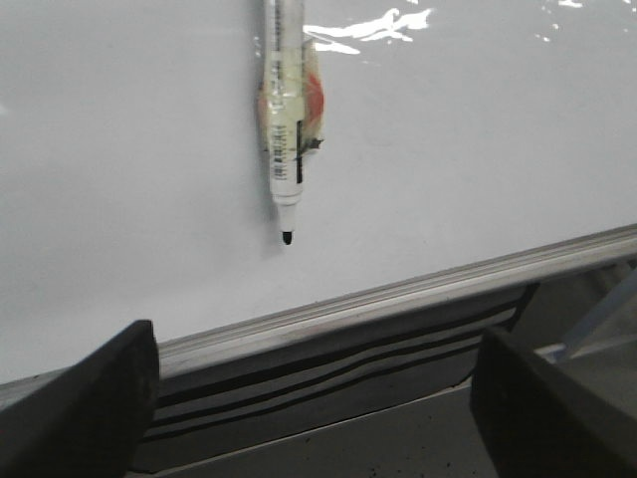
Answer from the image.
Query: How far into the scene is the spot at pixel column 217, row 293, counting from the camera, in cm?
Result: ~24.9 centimeters
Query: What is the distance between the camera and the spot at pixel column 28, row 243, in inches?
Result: ~8.8 inches
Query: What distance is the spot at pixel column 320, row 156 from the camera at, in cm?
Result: ~23.8 centimeters
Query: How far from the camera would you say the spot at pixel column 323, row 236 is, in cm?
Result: ~25.1 centimeters
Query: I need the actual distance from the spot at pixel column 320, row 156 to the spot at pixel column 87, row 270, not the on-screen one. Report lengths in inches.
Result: ~4.8 inches
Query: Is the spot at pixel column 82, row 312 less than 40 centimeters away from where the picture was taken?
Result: Yes
